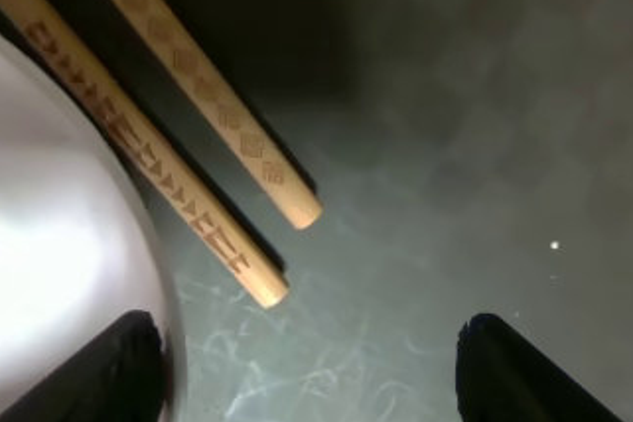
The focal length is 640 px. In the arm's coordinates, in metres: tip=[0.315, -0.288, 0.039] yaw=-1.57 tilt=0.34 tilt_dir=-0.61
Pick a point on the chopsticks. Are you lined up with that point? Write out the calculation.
Chopsticks: pixel (121, 127)
Spot straight below the gripper: (262, 254)
Gap right in the image: about -0.027 m
Gap up in the image: about 0.027 m
Image right, in the arm's axes = (cos(yaw), sin(yaw)) = (cos(-1.57), sin(-1.57)) = (0.001, -1.000)
Image up, in the arm's axes = (-sin(yaw), cos(yaw)) = (1.000, 0.001)
Move = gap right * image right + gap up * image up = -0.027 * (0.001, -1.000) + 0.027 * (1.000, 0.001) = (0.027, 0.027) m
New position = tip + move = (0.315, -0.288) + (0.027, 0.027) = (0.342, -0.261) m
Length of the move = sqrt(0.027^2 + 0.027^2) = 0.038 m
Lined up (within 0.02 m)? 0.038 >= 0.02, so no
